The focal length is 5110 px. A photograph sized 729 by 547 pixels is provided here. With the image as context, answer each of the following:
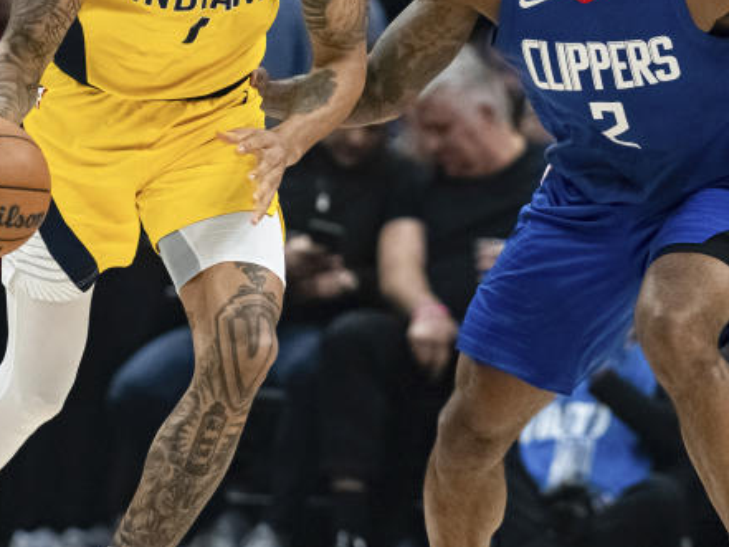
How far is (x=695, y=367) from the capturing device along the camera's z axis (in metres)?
10.2

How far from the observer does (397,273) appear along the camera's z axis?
695 inches

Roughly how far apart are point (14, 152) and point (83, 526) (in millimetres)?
8906

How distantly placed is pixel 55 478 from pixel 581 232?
26.1 ft

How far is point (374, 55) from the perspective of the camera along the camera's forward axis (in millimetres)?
11292

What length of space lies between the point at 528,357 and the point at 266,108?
902 mm

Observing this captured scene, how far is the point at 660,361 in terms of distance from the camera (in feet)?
33.7

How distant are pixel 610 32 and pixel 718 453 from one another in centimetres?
93

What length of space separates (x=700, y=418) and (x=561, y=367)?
1.88 feet

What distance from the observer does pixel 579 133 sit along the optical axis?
36.0 feet

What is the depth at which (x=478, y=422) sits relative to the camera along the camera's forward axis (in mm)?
10971

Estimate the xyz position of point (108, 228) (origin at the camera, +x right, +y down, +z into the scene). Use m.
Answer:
(-0.55, -0.10, 10.93)

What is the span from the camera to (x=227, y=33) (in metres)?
11.0

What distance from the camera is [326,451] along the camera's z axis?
17573 millimetres

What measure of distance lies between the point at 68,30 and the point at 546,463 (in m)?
6.29

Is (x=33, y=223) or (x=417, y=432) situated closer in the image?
(x=33, y=223)

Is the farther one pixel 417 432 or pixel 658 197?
pixel 417 432

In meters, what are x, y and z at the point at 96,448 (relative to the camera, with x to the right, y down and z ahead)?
(-0.99, 0.65, 18.91)

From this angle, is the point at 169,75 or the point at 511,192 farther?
the point at 511,192

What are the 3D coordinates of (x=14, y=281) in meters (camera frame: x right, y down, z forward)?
(-0.75, 0.02, 11.00)

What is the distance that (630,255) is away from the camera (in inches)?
430
